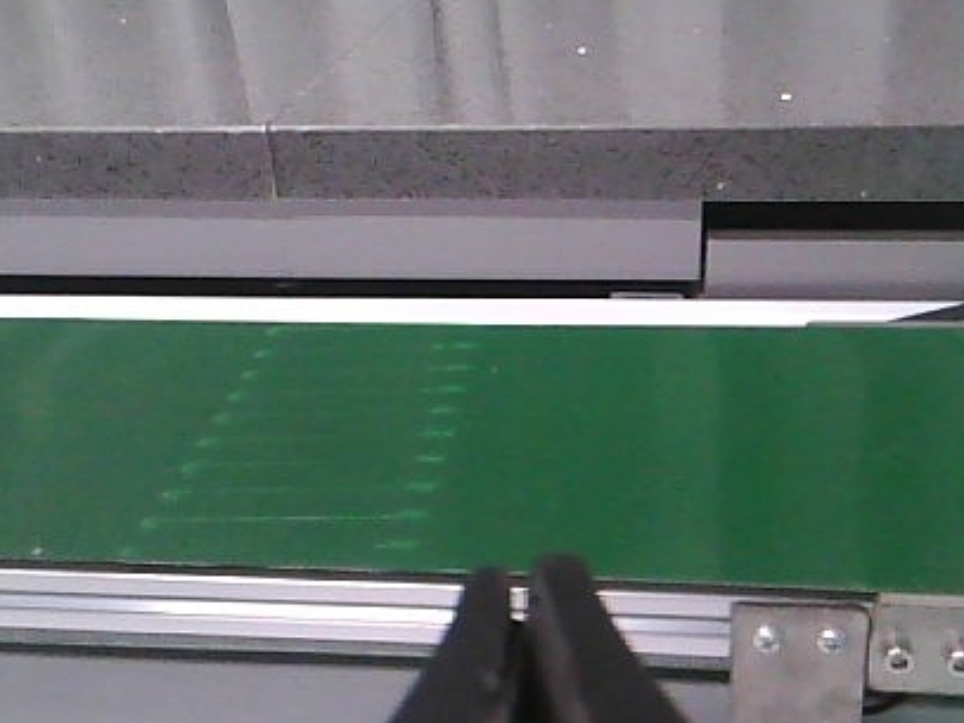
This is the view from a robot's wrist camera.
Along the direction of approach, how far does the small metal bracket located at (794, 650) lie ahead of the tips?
For the fingertips to be even with the small metal bracket located at (794, 650), the arm must advance 0.15 m.

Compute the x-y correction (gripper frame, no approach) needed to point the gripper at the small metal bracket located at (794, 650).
In the gripper's own frame, pointing the fingers straight at the small metal bracket located at (794, 650) calls for a shift of 0.07 m right and 0.11 m down.

